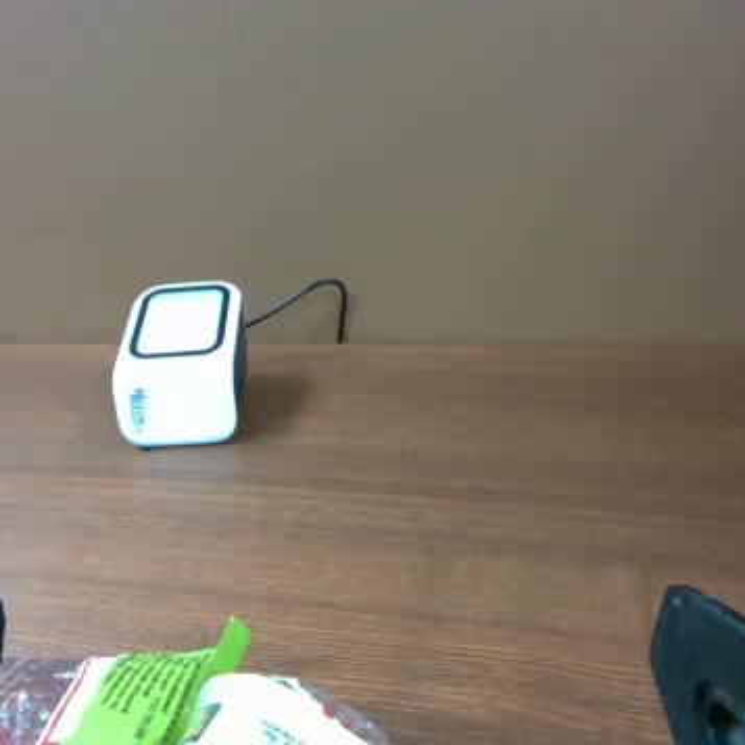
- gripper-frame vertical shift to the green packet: Down by 6 inches.
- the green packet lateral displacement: Left by 3 inches.
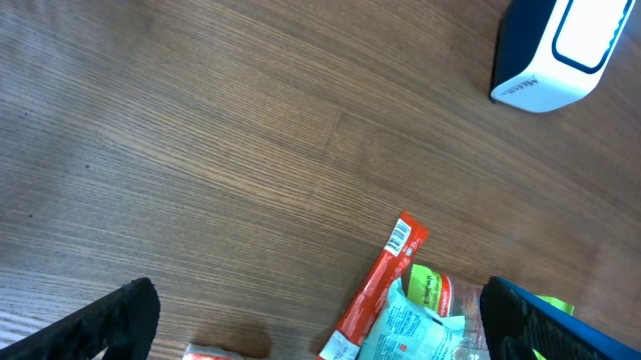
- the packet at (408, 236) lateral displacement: Right by 3 inches.
